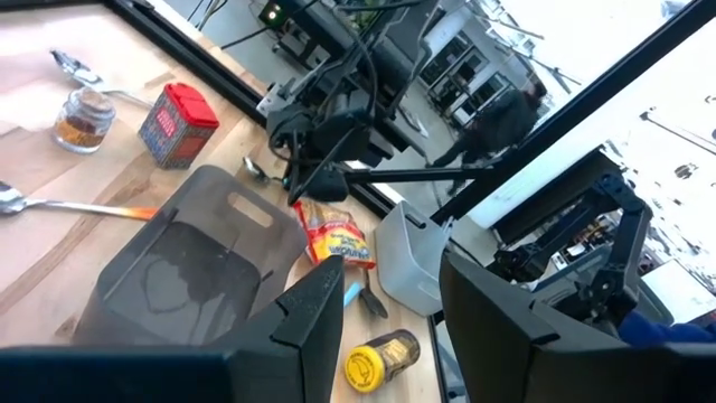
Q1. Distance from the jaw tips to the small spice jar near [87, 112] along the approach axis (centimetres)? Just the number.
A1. 25.9

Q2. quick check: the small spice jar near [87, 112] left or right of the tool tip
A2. left

